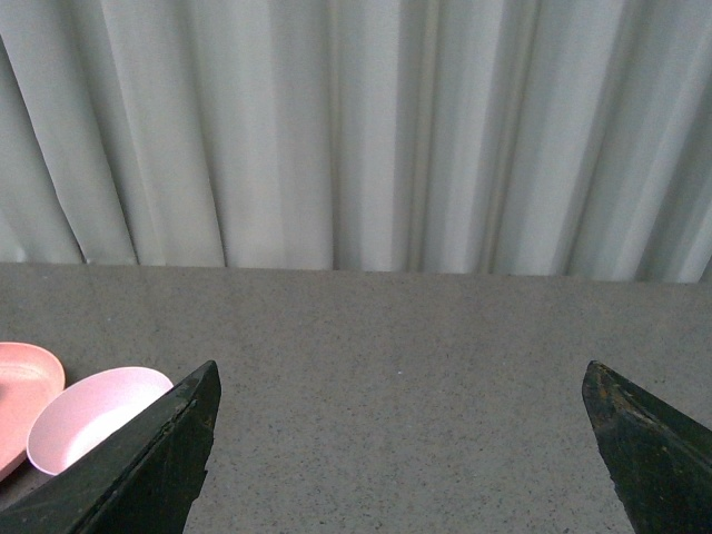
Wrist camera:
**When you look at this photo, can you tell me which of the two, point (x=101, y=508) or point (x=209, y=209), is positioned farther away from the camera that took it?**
point (x=209, y=209)

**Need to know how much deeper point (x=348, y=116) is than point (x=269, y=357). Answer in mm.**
85

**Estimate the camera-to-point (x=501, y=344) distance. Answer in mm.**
556

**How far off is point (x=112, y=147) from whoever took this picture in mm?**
629

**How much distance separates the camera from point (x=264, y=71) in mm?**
560

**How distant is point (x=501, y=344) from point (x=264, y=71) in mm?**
457

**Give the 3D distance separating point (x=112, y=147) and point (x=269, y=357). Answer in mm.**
385

